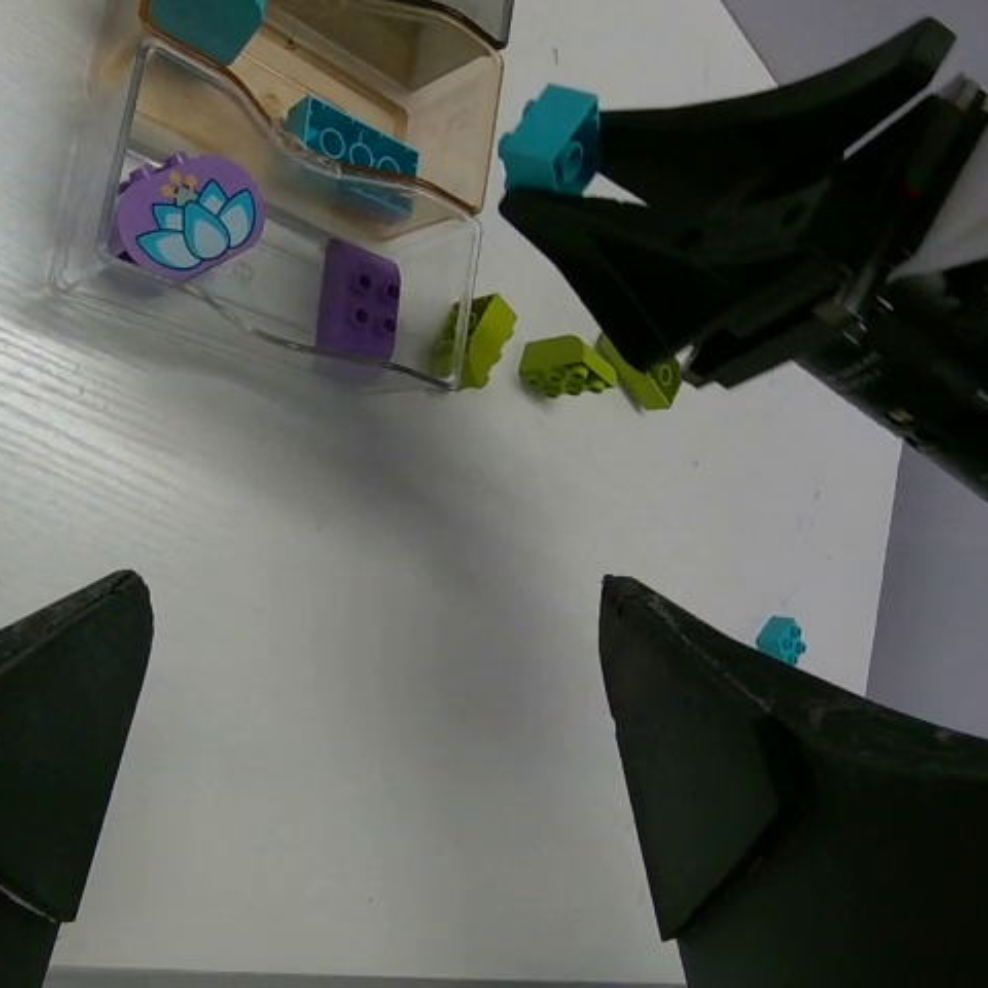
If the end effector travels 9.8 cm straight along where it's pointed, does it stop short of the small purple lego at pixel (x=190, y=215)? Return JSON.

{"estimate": true}

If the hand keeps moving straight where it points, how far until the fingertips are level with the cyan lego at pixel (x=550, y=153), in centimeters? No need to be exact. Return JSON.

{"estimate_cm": 17}

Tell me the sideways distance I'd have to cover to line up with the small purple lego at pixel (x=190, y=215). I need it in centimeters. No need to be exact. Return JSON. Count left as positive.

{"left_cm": 8}

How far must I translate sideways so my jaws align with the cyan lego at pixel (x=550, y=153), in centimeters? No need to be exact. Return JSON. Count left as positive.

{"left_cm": -5}

